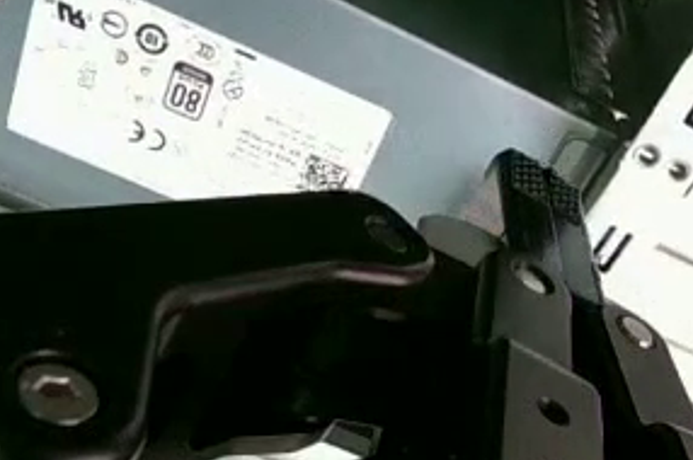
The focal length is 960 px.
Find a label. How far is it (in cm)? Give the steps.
Pixel: (129, 88)
Endpoints: (25, 42), (356, 187)
Span in the image = √((356 − 25)² + (187 − 42)²) = 361 px
True span ≈ 7.7 cm
Depth = focal length × true span / span in the image = 960 × 7.7 / 361 = 20.5 cm
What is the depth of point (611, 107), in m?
0.219
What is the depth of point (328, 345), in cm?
10.8
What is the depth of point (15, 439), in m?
0.067
